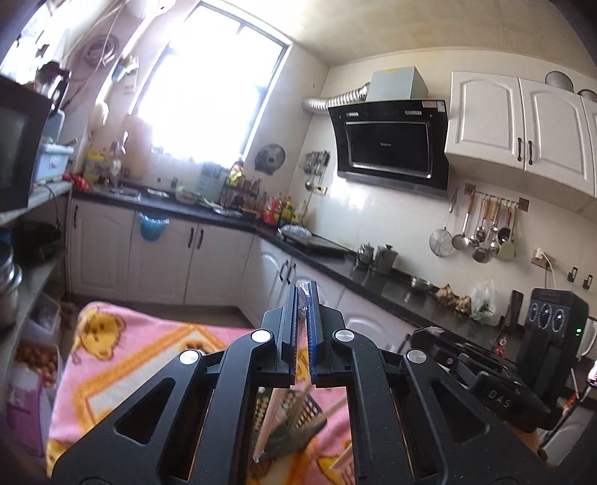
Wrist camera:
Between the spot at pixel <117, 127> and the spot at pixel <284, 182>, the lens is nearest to the spot at pixel <117, 127>.
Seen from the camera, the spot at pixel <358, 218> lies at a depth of 1658 millimeters.
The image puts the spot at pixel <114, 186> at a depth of 1124 millimeters.
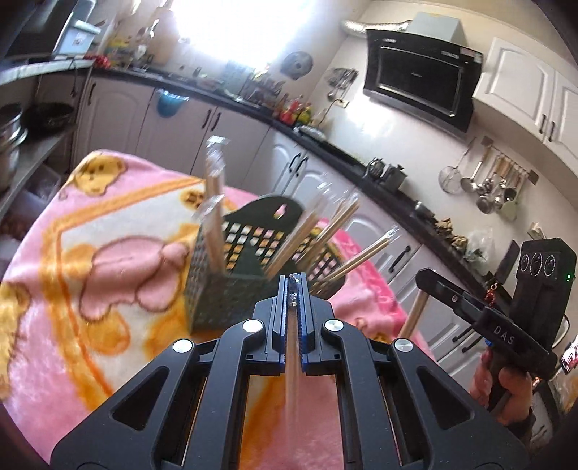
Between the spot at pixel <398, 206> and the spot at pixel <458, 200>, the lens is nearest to the spot at pixel <398, 206>.
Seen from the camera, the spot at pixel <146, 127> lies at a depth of 984 millimeters.
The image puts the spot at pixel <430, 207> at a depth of 1144 millimeters.
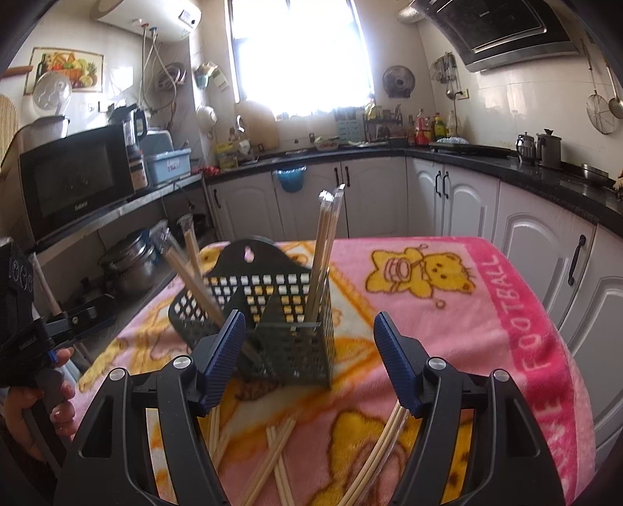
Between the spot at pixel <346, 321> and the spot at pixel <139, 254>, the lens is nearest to the spot at pixel <346, 321>.
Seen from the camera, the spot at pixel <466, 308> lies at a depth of 307 millimeters.
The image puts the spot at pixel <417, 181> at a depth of 1227 millimeters.
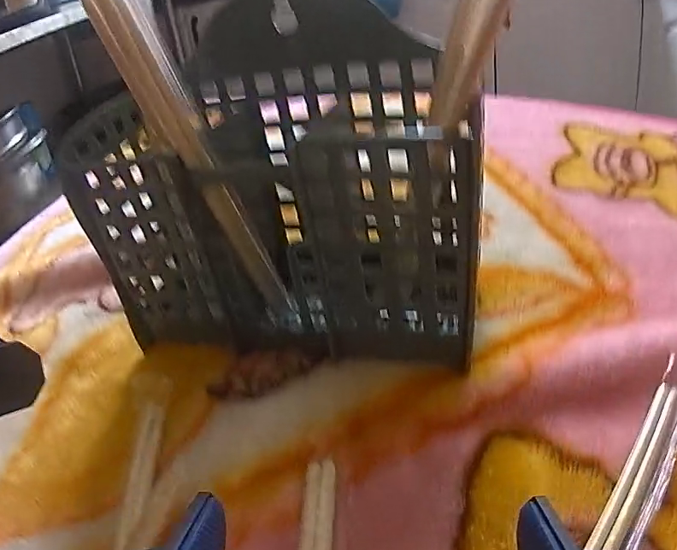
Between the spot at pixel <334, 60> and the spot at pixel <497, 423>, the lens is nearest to the spot at pixel <497, 423>.
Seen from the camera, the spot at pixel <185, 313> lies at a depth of 247 millimeters.
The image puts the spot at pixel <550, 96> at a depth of 1317 millimeters.
